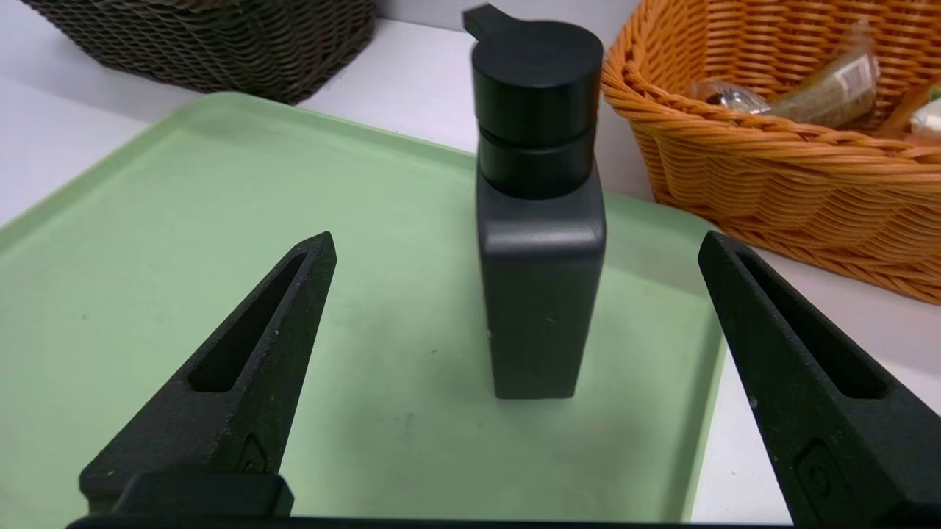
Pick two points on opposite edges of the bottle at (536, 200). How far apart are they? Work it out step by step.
True size ~ 3.4 cm
Edges: (476, 204), (602, 196)
Apparent size = sqrt((602 - 476)**2 + (204 - 196)**2) = 126 px
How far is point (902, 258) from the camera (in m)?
0.203
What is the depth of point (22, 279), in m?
0.263
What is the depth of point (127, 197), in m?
0.302
